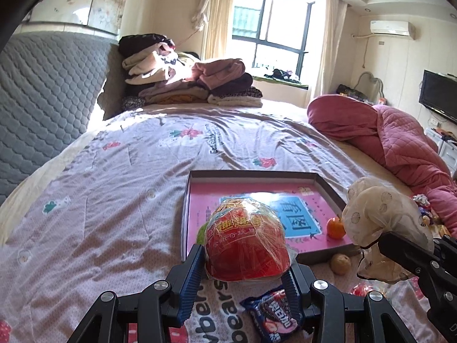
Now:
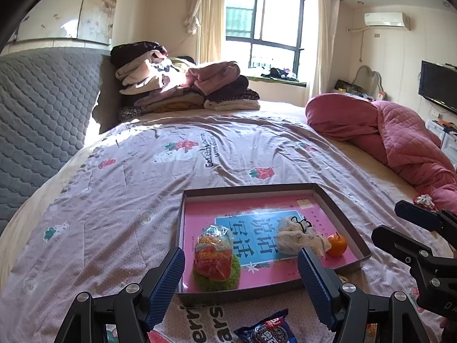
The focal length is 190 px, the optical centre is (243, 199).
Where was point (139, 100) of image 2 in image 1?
[144, 91]
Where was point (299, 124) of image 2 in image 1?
[301, 122]
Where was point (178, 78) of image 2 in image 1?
[183, 71]
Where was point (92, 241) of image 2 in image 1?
[94, 214]
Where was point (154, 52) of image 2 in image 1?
[161, 44]
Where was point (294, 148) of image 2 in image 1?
[295, 143]
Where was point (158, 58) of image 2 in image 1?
[166, 51]
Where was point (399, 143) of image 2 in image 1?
[397, 144]
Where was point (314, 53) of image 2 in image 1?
[318, 57]
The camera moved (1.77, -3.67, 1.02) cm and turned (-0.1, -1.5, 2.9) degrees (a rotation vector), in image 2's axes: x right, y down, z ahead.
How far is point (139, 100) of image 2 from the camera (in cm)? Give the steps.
In image 1: (144, 91)
Lens distortion: too large to triangulate
Estimated depth ~ 101.2 cm
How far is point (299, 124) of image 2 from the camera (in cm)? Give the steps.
In image 1: (301, 122)
Lens distortion: too large to triangulate
Estimated depth ~ 86.5 cm
